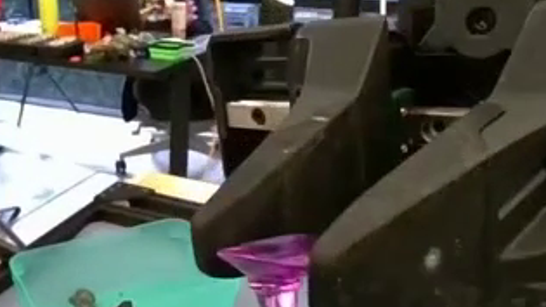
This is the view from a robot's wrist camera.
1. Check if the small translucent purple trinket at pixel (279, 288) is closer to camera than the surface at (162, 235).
Yes.
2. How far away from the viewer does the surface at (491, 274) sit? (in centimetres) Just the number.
10.5
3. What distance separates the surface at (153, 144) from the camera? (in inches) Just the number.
124.4
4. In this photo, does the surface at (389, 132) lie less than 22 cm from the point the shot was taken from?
Yes.
